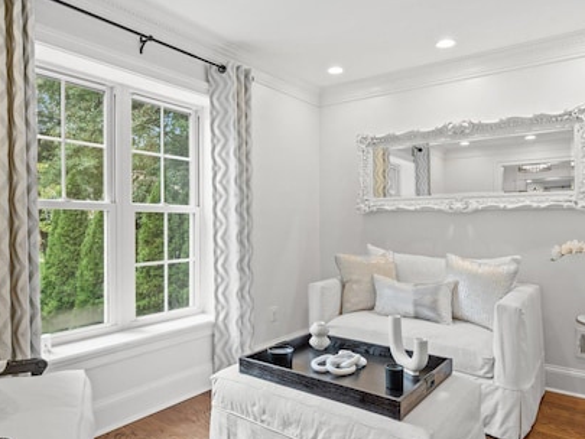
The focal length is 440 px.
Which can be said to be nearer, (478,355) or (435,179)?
(478,355)

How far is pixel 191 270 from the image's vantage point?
3.53 m

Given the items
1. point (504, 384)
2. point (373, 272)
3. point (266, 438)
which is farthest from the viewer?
point (373, 272)

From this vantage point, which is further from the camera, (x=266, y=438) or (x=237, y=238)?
(x=237, y=238)

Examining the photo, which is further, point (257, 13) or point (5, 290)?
point (257, 13)

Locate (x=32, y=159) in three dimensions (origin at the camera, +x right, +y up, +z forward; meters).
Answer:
(-1.31, 0.30, 2.21)

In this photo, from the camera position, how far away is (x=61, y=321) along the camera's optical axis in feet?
9.03

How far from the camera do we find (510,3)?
2708mm

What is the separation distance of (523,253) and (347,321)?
146cm

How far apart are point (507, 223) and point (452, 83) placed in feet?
4.16

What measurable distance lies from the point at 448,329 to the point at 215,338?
1.66 m

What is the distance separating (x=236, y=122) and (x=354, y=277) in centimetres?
156

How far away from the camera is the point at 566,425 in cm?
269

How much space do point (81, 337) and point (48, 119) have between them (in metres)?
1.38

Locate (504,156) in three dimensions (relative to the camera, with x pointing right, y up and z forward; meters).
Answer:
(1.68, 0.50, 3.44)

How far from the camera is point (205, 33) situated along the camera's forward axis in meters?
3.15

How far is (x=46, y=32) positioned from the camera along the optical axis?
92.7 inches

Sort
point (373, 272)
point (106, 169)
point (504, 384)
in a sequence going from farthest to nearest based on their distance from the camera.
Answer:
1. point (373, 272)
2. point (106, 169)
3. point (504, 384)

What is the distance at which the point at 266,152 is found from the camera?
3.80 m

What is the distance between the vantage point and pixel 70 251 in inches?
110

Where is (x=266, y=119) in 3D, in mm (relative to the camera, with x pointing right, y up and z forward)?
(-225, 879, 3810)

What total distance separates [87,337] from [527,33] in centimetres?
370

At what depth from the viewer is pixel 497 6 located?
9.00ft
